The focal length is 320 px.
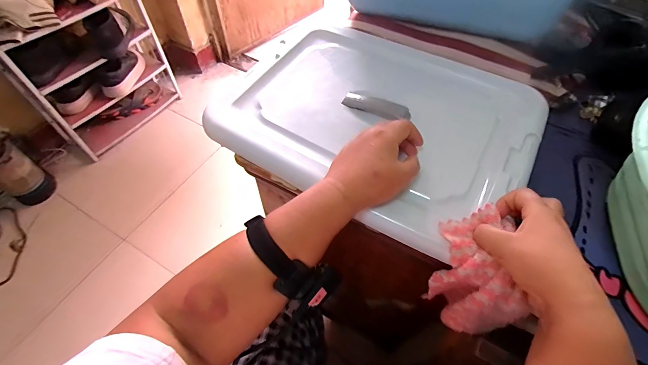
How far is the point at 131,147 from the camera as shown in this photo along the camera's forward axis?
1399 mm

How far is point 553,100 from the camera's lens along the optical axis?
484 mm

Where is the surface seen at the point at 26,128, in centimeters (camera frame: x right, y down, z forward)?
(-113.8, -20.4, 121.8)

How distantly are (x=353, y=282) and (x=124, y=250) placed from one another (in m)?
0.948

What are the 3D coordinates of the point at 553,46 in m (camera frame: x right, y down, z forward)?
(0.393, -0.233, 0.545)

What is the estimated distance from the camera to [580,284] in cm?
25.7

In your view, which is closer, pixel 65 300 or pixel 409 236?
pixel 409 236

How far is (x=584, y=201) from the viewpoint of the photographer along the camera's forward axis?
1.289 ft

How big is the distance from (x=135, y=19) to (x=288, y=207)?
144.0 cm

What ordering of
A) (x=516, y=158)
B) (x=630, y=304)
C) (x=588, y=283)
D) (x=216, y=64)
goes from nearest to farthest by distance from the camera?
1. (x=588, y=283)
2. (x=630, y=304)
3. (x=516, y=158)
4. (x=216, y=64)

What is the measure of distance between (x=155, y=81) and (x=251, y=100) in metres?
1.236

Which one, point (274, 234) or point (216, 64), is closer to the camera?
point (274, 234)

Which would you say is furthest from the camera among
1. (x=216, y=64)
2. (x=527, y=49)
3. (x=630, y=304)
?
(x=216, y=64)

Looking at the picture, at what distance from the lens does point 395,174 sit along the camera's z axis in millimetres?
342

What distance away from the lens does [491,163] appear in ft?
1.336

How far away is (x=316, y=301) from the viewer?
35.0 centimetres

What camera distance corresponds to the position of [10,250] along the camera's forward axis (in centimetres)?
108.0

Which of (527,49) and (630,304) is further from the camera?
(527,49)

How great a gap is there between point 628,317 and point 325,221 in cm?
32.3

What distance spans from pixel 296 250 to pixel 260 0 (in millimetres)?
1817

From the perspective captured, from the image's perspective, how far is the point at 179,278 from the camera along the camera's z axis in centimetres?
30.6

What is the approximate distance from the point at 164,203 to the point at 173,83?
650 millimetres

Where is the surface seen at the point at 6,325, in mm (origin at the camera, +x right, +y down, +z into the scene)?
(-1007, 454, 1012)
